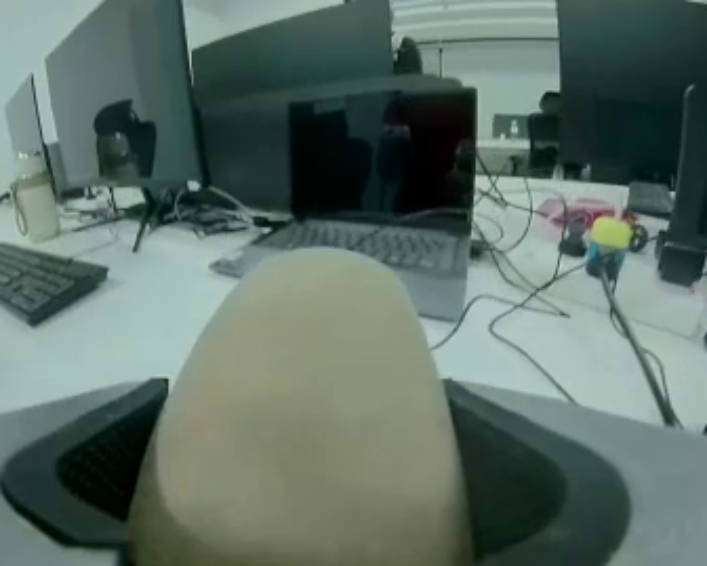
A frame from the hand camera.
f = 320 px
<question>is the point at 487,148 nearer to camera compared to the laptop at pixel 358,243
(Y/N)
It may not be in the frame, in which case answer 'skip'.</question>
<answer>N</answer>
